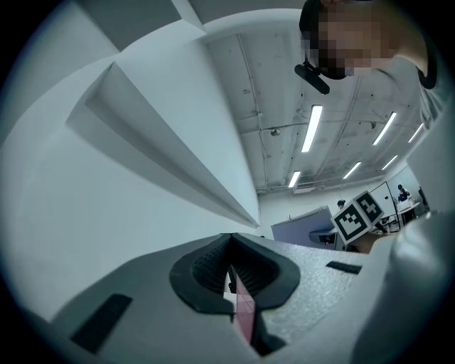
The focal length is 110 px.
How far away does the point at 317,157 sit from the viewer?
126.39 inches

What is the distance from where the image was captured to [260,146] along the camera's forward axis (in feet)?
8.516

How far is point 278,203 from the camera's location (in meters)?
4.890

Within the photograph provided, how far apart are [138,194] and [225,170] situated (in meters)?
0.667

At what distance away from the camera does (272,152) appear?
3.052 m

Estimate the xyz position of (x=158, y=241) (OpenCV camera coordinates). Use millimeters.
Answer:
(-300, 260, 382)

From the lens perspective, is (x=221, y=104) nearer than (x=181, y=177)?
No

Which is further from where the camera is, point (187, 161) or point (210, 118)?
point (210, 118)

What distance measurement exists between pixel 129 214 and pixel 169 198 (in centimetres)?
21.2

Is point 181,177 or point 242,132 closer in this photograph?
point 181,177

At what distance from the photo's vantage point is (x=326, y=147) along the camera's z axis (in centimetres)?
274.7

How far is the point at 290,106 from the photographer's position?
1754 mm

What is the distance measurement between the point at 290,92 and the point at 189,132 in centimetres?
223.7

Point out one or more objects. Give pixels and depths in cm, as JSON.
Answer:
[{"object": "notebook", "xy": [302, 231], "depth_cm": 28.8}]

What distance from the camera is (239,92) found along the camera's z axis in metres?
1.475

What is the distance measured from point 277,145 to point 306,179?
2888 mm

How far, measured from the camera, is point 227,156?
41.26 inches

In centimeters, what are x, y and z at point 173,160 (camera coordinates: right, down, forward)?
(-28.7, -11.0, 52.4)
